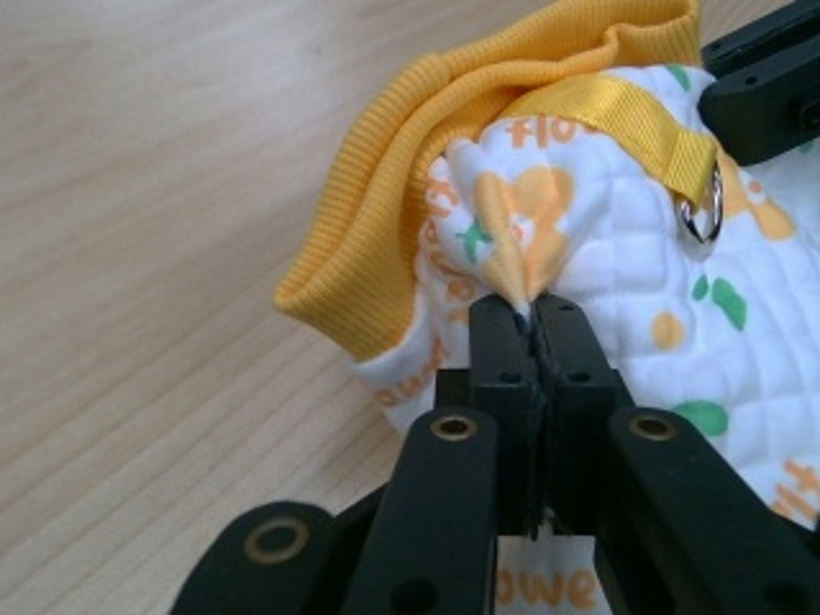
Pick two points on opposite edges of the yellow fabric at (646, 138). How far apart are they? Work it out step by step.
Physical span ~ 3.5 cm
Edges: (544, 89), (712, 170)
Span in the image = sqrt((712 - 544)**2 + (170 - 89)**2) = 187 px
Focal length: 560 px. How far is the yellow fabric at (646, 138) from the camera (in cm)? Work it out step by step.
Depth = focal length * physical span / span in the image = 560 * 3.5 / 187 = 10.5 cm
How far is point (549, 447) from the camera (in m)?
0.078
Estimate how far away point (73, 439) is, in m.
0.152
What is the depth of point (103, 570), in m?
0.137
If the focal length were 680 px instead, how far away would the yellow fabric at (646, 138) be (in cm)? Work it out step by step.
Depth = focal length * physical span / span in the image = 680 * 3.5 / 187 = 12.7 cm
